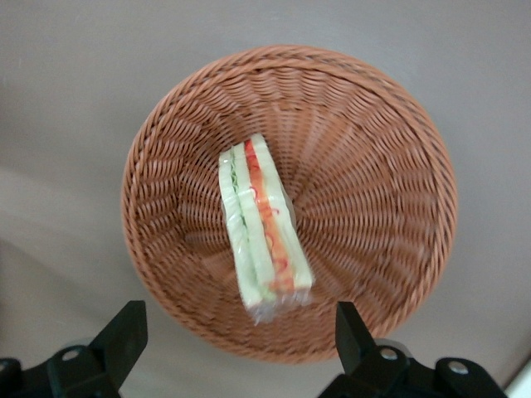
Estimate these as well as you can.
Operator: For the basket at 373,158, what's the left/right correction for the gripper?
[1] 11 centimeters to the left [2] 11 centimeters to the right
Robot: [2] 11 centimeters to the right
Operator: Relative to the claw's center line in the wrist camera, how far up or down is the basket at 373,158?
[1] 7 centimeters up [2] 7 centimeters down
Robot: [1] 7 centimeters up
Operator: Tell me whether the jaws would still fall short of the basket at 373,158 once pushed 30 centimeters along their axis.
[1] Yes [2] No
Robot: [2] No
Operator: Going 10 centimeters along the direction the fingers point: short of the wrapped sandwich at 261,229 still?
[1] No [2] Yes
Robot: [1] No
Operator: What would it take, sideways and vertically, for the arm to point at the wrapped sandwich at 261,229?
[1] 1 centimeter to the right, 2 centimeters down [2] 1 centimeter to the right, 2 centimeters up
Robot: [2] 1 centimeter to the right, 2 centimeters up
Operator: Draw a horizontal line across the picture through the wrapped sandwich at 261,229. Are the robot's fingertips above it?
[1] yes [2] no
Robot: [2] no
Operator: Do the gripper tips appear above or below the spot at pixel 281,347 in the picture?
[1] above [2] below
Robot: [1] above
